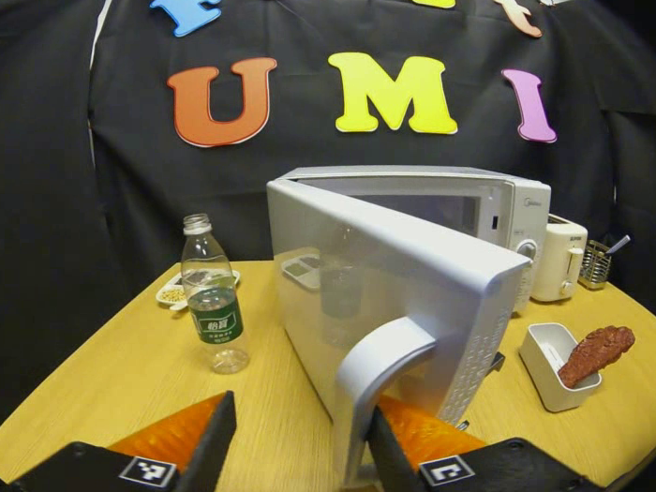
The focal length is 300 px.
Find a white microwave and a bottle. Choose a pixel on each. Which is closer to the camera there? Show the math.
White microwave: at (489, 203), depth: about 35.0 cm
Bottle: at (206, 272), depth: about 30.0 cm
Compare the depths: 30.0 < 35.0
Closer to the camera: bottle
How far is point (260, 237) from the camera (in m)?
0.754
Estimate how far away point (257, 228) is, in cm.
74.7
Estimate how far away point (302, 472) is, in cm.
20.3
